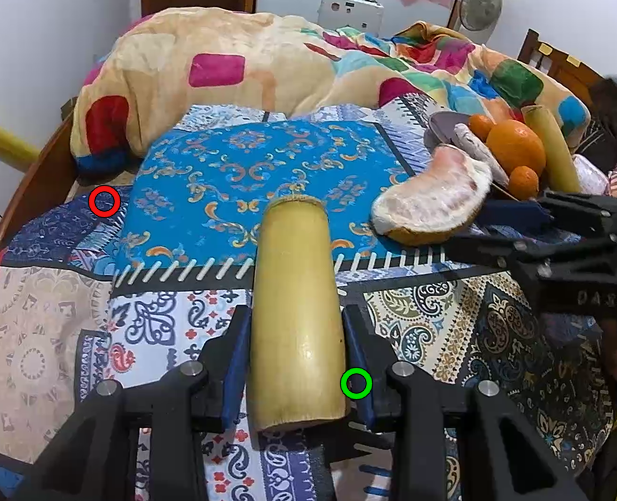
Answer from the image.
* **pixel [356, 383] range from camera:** 3.2 in
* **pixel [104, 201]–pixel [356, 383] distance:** 16.9 in
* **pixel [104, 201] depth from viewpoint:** 13.8 in
